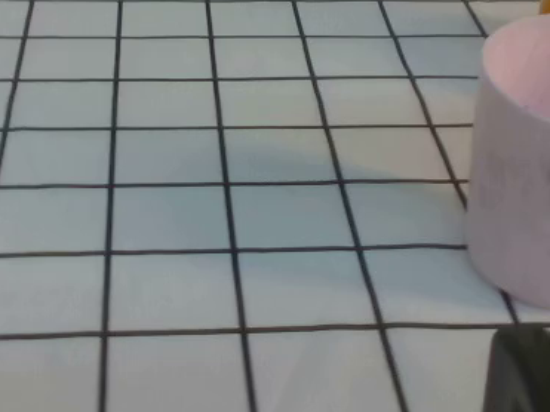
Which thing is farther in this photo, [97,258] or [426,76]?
[426,76]

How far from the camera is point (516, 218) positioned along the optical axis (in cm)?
33.6

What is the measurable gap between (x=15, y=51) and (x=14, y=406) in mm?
237

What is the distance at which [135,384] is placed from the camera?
32.0 centimetres

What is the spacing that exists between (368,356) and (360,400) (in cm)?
2.0

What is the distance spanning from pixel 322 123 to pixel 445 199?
7.5 centimetres

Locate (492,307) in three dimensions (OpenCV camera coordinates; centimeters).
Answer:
(8.3, 3.9, 35.6)

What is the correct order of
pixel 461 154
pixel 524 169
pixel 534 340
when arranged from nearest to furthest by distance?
1. pixel 534 340
2. pixel 524 169
3. pixel 461 154

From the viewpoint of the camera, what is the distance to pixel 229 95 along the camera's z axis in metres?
0.459

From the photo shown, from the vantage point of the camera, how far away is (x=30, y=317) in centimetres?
34.1

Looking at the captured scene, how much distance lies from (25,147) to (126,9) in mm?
138

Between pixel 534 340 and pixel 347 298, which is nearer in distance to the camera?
pixel 534 340

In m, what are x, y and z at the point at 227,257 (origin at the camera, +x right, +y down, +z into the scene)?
(-0.019, 0.021, 0.371)

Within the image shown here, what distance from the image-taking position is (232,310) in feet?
1.144

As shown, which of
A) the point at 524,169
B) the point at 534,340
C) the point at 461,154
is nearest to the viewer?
the point at 534,340

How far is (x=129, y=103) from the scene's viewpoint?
45.0 centimetres

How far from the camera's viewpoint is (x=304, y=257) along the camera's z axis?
373mm

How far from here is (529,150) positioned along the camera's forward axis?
0.315 m

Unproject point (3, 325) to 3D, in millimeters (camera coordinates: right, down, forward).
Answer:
(-102, 45, 338)

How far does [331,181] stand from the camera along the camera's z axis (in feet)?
1.346

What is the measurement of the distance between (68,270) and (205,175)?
3.20 inches
